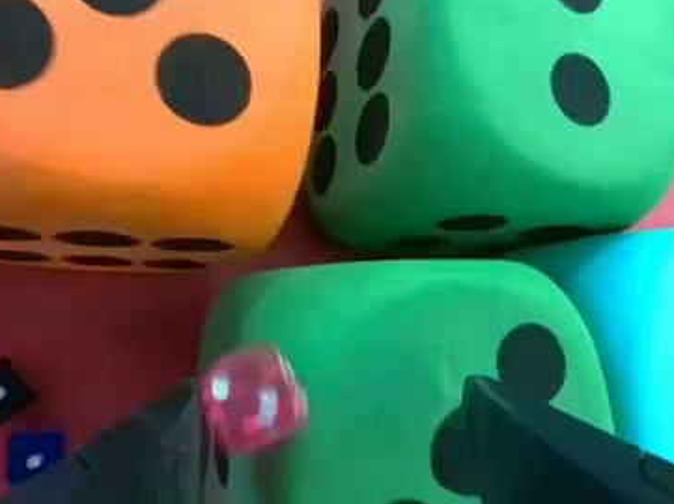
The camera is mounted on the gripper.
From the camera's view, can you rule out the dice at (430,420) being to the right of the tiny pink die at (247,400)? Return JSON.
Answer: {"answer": "no"}
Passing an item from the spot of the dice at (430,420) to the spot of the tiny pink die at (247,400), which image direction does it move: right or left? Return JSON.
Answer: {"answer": "left"}
